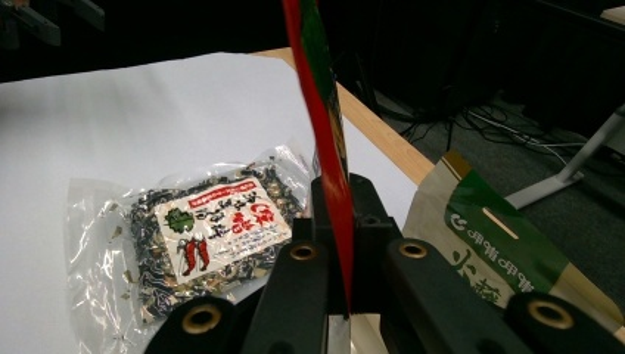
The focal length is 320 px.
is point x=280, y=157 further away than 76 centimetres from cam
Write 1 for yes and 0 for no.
0
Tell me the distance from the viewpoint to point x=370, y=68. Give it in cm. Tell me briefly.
Around 162.2 centimetres.
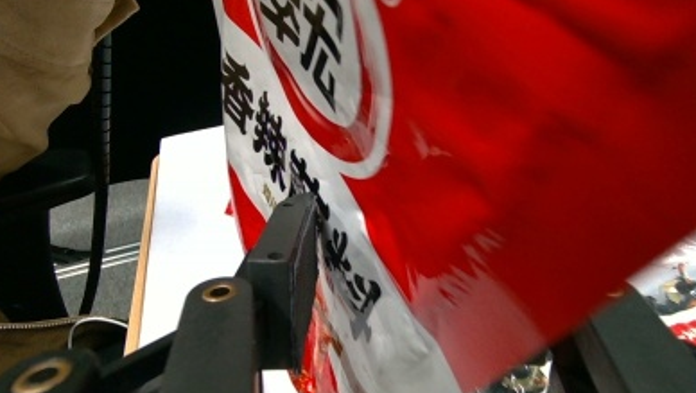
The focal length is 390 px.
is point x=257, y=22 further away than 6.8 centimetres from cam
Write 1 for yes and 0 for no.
1
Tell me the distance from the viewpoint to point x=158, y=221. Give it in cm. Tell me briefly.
Around 32.5 centimetres.
